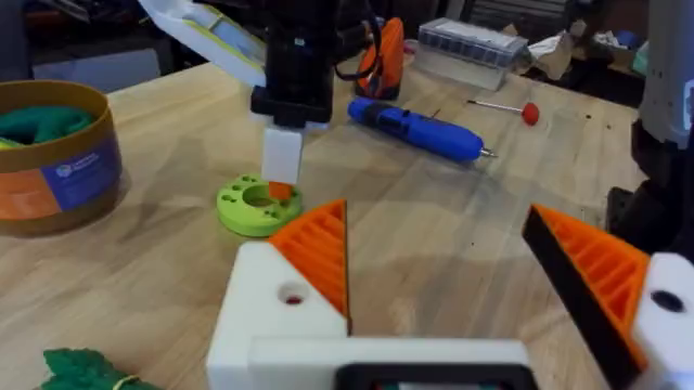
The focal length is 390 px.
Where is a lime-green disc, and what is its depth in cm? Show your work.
Pixel: (254, 215)
Edges: (217, 205), (300, 205)
Apparent span = 300 - 217 = 83 px
Real span ~ 8.4 cm
Depth = focal length * real span / apparent span = 390 * 8.4 / 83 = 39.5 cm
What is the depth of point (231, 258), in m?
0.371
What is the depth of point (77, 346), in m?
0.288
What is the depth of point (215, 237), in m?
0.389
